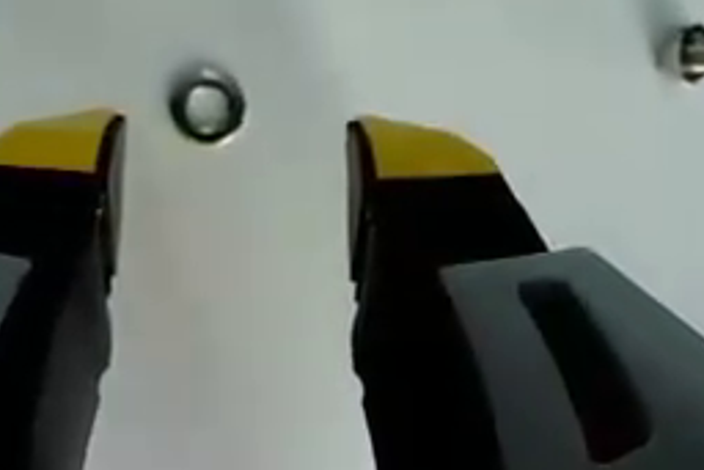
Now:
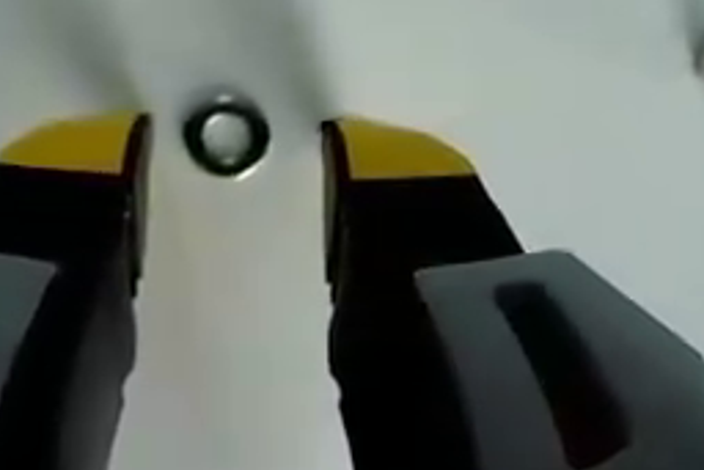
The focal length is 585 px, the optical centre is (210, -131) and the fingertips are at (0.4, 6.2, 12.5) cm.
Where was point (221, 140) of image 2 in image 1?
[202, 110]
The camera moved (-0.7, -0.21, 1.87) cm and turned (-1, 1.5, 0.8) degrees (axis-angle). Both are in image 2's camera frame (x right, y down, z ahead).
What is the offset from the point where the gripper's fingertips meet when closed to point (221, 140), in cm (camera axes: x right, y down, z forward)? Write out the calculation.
Same point in image 1: (202, 110)
Lens distortion: too large to triangulate
Estimated depth ≈ 12.1 cm
Right of the camera ≈ 0.2 cm
Down from the camera ≈ 6.1 cm
Offset = (right, down, depth) − fingertips = (0.2, 6.1, 12.1) − (0.4, 6.2, 12.5) = (-0.2, -0.1, -0.4) cm
Would the fingertips close on that exact spot? yes
